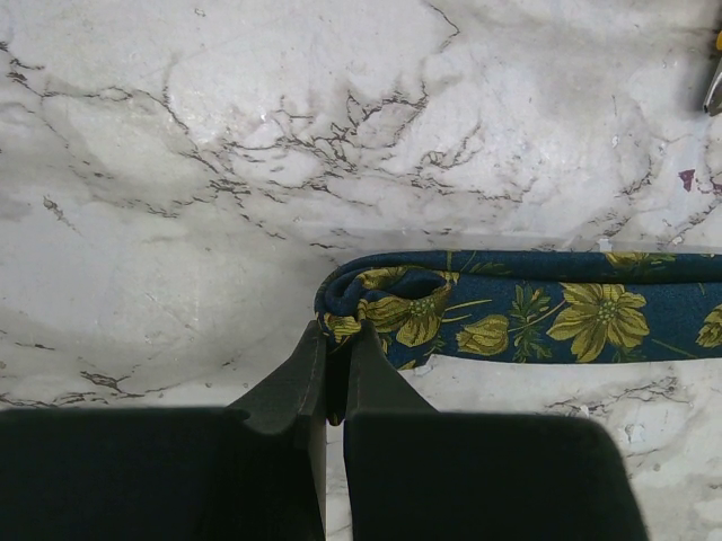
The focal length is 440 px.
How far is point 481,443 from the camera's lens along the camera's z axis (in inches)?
1.29

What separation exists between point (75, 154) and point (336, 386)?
12.6cm

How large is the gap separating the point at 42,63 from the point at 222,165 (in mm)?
67

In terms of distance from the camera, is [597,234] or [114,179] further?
[597,234]

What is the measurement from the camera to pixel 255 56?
0.517ft

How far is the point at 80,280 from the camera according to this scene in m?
0.165

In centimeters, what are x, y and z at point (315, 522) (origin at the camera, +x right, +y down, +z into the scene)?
(-0.9, 4.5, 8.0)

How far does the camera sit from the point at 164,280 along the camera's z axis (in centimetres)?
16.9

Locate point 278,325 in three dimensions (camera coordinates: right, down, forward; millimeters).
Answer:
(-35, 20, 178)

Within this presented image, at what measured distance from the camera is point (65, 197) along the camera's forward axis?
0.520 ft

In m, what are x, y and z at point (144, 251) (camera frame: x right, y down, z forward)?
(-0.083, -0.009, 0.166)

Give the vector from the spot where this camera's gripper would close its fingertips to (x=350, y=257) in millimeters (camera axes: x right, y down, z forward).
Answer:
(1, -26, 27)

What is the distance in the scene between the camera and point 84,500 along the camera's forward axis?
0.030 metres

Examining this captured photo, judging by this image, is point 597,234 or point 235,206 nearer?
point 235,206

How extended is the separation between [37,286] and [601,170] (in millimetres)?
227

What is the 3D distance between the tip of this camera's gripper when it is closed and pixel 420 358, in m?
0.034

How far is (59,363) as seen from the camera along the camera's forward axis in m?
0.170

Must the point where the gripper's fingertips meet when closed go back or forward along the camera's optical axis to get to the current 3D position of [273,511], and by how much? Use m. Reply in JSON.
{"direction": "back", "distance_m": 0.091}

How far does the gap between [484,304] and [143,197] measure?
13.3cm

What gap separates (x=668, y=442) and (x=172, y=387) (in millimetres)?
233

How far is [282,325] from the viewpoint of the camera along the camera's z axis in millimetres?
178

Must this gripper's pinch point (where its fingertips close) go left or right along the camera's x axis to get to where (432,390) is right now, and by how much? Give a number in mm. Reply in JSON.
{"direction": "right", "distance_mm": 36}

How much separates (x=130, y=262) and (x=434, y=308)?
115mm

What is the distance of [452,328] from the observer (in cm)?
17.1
